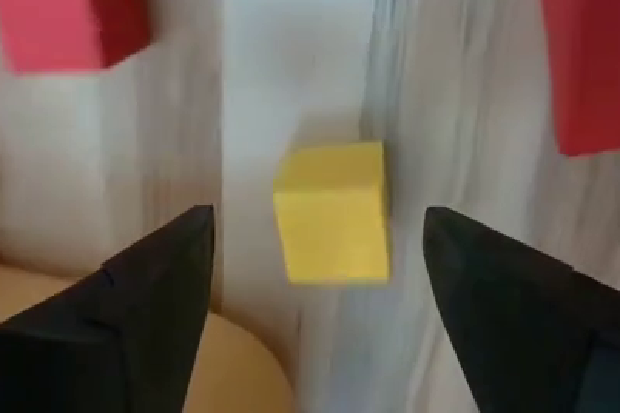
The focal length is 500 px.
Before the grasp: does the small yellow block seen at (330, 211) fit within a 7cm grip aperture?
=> Yes
